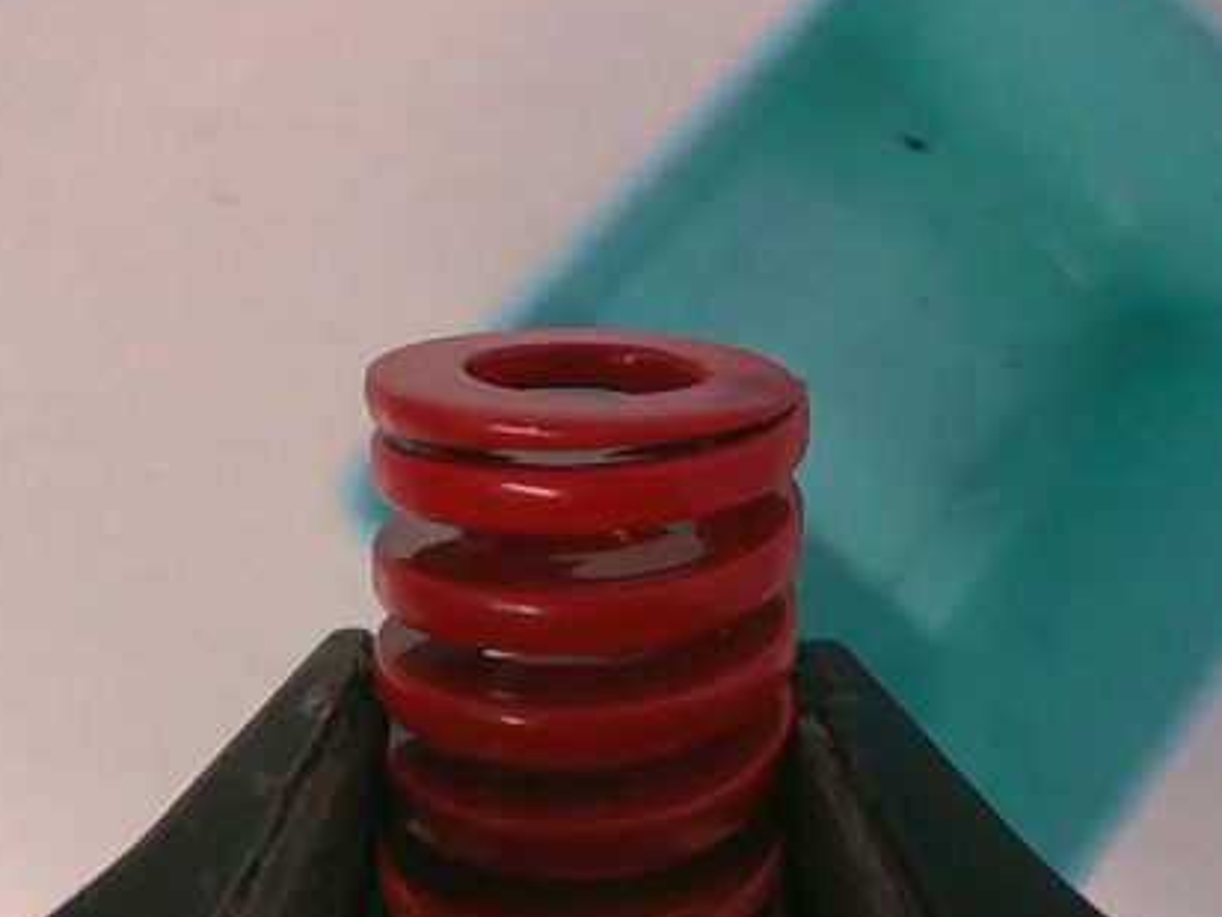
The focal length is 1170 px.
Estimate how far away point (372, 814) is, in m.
0.06
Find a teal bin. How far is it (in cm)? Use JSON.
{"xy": [1104, 310], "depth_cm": 24.5}
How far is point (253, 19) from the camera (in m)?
0.24
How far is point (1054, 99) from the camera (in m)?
0.22
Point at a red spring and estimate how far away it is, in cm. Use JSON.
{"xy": [585, 556], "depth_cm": 7.2}
